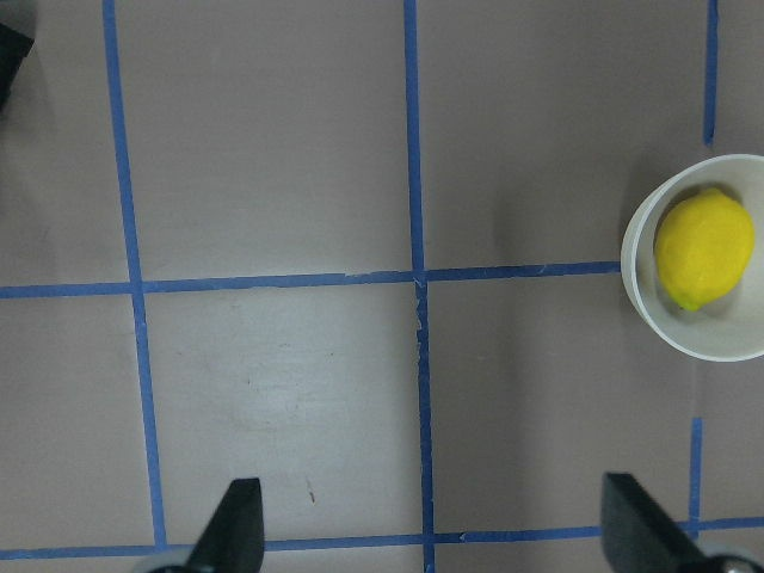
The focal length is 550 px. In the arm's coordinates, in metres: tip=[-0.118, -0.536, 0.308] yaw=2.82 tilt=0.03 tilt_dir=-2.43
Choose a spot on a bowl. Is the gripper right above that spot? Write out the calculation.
Bowl: at (718, 339)
Going straight down, the gripper lands at: (396, 325)
Offset right in the image ≈ 0.250 m
Offset up in the image ≈ -0.011 m
Image right, in the arm's axes = (cos(yaw), sin(yaw)) = (cos(2.82), sin(2.82)) = (-0.949, 0.316)
Image up, in the arm's axes = (-sin(yaw), cos(yaw)) = (-0.316, -0.949)
Move = offset right · image right + offset up · image up = 0.250 · (-0.949, 0.316) + (-0.011) · (-0.316, -0.949) = (-0.234, 0.089) m
Goal = tip + move = (-0.118, -0.536) + (-0.234, 0.089) = (-0.352, -0.447) m
Distance to move = √((-0.234)² + 0.089²) = 0.250 m
Lined up (within 0.02 m)? 0.250 ≥ 0.02, so no
